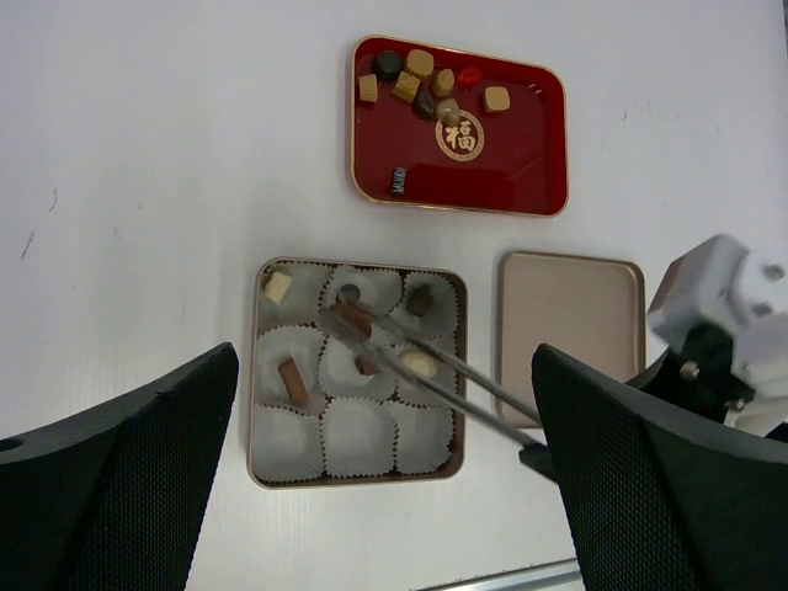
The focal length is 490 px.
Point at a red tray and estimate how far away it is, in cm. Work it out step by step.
Position in the image: (510, 171)
Edges: (453, 207), (466, 52)
Size in the image = √((466 − 453)² + (207 − 52)²) = 156 px
Actual size ≈ 16.2 cm
Distance from the camera = focal length × actual size ÷ size in the image = 490 × 16.2 ÷ 156 = 50.9 cm
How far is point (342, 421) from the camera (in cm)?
42.2
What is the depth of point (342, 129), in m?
0.466
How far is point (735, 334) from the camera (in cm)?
15.2
